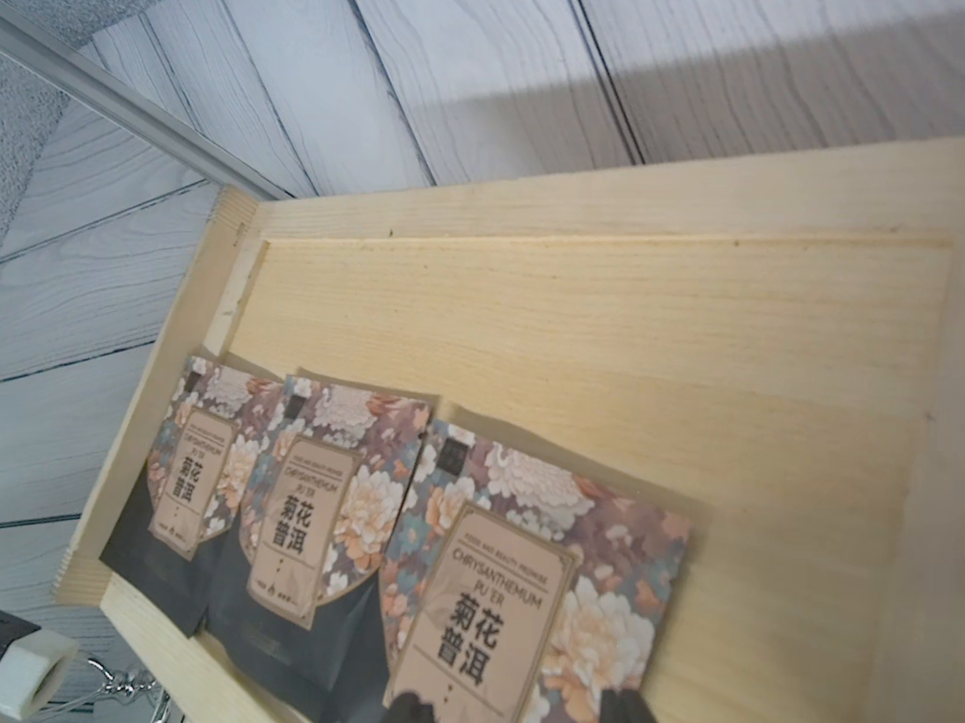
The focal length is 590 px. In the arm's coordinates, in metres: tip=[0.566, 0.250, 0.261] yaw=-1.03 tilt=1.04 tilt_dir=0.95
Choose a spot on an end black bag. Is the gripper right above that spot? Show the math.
End black bag: at (510, 582)
Going straight down, the gripper lands at: (606, 698)
Gap right in the picture ≈ -0.023 m
Gap up in the picture ≈ 0.022 m
Picture right, in the arm's axes = (cos(yaw), sin(yaw)) = (cos(-1.03), sin(-1.03)) = (0.515, -0.857)
Picture up, in the arm's axes = (-sin(yaw), cos(yaw)) = (0.857, 0.515)
Move = gap right × picture right + gap up × picture up = -0.023 × (0.515, -0.857) + 0.022 × (0.857, 0.515) = (0.007, 0.031) m
Goal = tip + move = (0.566, 0.250) + (0.007, 0.031) = (0.573, 0.281) m
Distance to move = √(0.007² + 0.031²) = 0.032 m
Lined up (within 0.02 m)? 0.032 ≥ 0.02, so no
